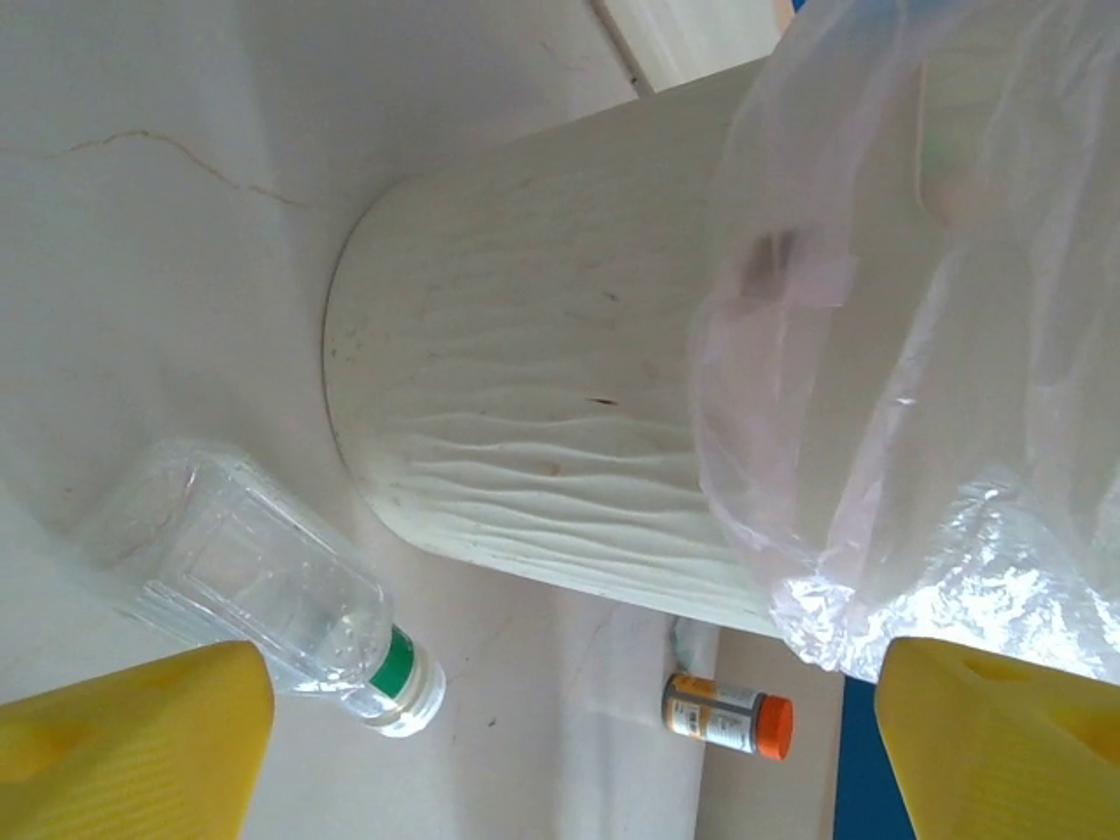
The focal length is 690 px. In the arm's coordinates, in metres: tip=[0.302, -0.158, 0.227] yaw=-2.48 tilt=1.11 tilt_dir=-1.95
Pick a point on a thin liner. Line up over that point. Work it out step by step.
Thin liner: at (910, 350)
Where the gripper would land: left of the picture
Gap right in the picture ≈ 0.093 m
Gap up in the picture ≈ 0.051 m
Picture right, in the arm's axes = (cos(yaw), sin(yaw)) = (cos(-2.48), sin(-2.48)) = (-0.789, -0.614)
Picture up, in the arm's axes = (-sin(yaw), cos(yaw)) = (0.614, -0.789)
Move = gap right × picture right + gap up × picture up = 0.093 × (-0.789, -0.614) + 0.051 × (0.614, -0.789) = (-0.042, -0.097) m
New position = tip + move = (0.302, -0.158) + (-0.042, -0.097) = (0.260, -0.255) m
Distance to move = √((-0.042)² + (-0.097)²) = 0.106 m
Lined up before moving (within 0.02 m)? 0.106 ≥ 0.02, so no
